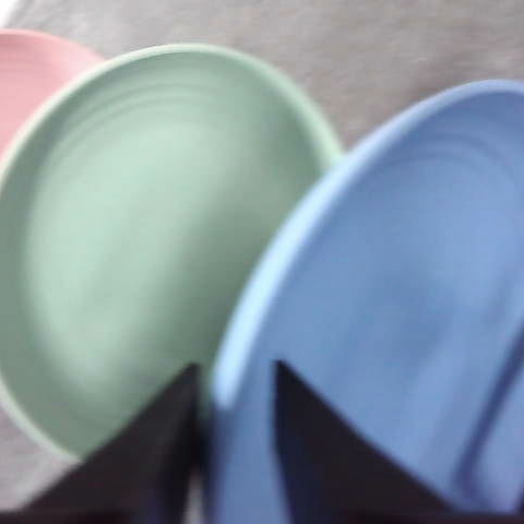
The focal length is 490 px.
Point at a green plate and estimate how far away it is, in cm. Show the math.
Location: (134, 204)
Opposite edges: (11, 415), (235, 52)
Size in the image = √((235 - 11)² + (415 - 52)²) = 427 px
True size ≈ 17.3 cm
Distance = focal length · true size / size in the image = 490 · 17.3 / 427 = 19.9 cm
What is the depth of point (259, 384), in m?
0.114
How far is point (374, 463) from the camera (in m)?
0.077
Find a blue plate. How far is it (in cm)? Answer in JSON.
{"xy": [412, 288], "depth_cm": 15.9}
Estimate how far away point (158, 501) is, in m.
0.080
